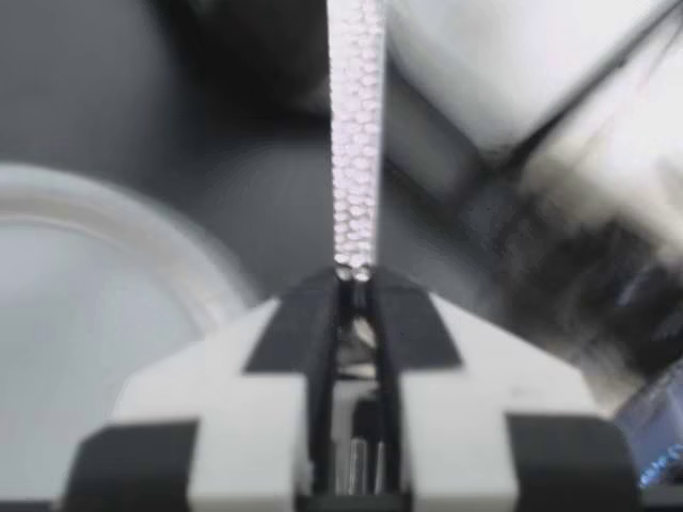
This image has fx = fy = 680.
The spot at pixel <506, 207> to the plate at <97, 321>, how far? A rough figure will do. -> Close to 17 inches.
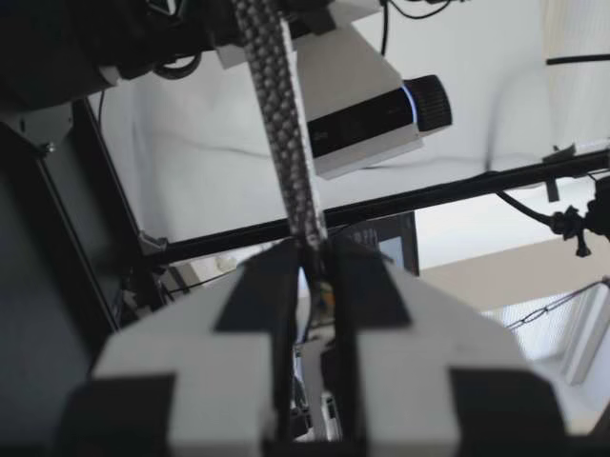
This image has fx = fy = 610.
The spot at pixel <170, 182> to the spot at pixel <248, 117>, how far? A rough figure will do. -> Close to 6 inches.
